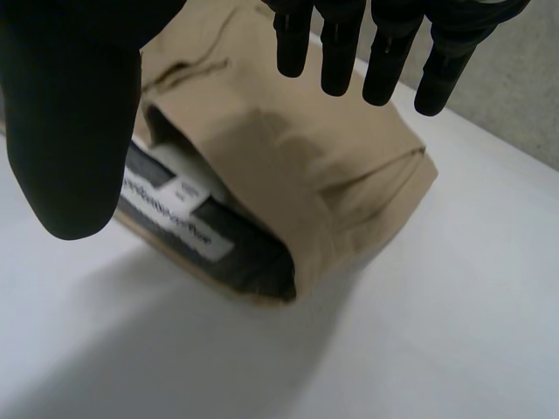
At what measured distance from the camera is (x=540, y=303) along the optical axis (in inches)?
9.17

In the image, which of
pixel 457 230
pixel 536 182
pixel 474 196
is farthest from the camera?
pixel 536 182

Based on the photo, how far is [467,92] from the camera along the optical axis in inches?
22.73

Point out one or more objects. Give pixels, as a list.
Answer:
- white label (175, 219)

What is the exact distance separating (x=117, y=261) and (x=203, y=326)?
46 mm

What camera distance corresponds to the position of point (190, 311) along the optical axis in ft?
0.46

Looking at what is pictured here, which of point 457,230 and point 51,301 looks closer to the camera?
point 51,301

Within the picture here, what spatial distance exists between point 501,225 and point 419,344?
0.20 m

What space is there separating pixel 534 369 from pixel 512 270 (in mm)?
87

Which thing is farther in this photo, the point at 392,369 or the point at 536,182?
the point at 536,182

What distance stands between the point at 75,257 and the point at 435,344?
6.82 inches

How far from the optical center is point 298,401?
0.417 ft

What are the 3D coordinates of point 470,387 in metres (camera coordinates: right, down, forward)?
(0.091, 0.085, 0.160)

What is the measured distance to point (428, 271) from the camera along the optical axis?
0.704 ft

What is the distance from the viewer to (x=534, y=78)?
525 mm

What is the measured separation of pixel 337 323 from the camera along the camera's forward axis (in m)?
0.16

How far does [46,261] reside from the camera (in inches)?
5.36

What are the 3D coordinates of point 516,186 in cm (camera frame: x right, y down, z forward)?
(28.6, -2.4, 40.6)
